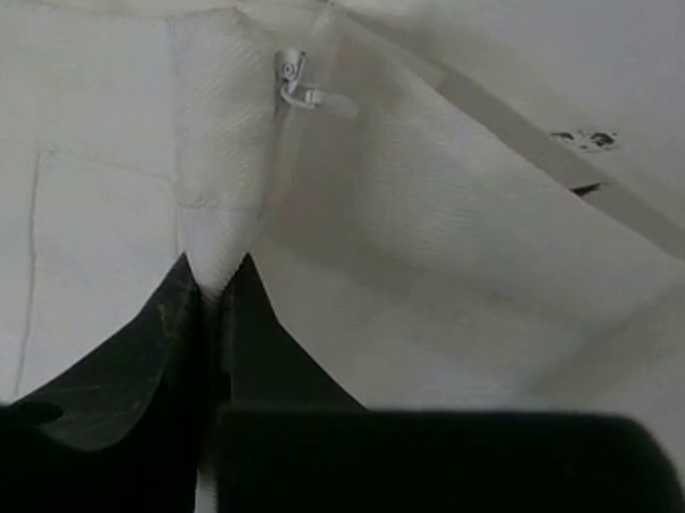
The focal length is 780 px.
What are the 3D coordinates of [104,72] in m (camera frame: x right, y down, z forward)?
(-0.051, -0.039, 0.160)

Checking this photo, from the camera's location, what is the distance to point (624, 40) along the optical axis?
14.0 cm

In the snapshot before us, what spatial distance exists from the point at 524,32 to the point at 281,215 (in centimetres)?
6.0

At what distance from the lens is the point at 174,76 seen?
15.3cm

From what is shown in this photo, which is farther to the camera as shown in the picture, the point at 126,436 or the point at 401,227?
the point at 401,227

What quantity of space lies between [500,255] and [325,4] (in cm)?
5.9

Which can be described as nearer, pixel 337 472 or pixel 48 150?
pixel 337 472

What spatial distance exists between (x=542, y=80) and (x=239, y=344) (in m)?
0.082

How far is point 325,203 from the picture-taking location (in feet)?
0.531

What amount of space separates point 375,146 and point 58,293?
81mm

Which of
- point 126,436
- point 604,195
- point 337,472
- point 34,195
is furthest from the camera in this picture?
point 34,195

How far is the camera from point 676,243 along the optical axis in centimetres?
14.9

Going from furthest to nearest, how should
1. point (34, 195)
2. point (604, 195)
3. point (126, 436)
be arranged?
point (34, 195)
point (604, 195)
point (126, 436)

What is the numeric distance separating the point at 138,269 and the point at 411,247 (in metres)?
0.060

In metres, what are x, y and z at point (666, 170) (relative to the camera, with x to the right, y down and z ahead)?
(0.057, -0.016, 0.145)

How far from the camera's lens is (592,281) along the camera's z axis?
0.153 m

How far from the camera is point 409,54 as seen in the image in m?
0.151

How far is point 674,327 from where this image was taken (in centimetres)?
15.2

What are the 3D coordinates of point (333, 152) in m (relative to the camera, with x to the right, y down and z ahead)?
(-0.002, -0.021, 0.158)

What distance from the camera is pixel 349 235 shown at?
16.2 cm

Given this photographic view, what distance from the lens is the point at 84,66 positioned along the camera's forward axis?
0.161 metres

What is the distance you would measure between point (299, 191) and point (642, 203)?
0.212 ft
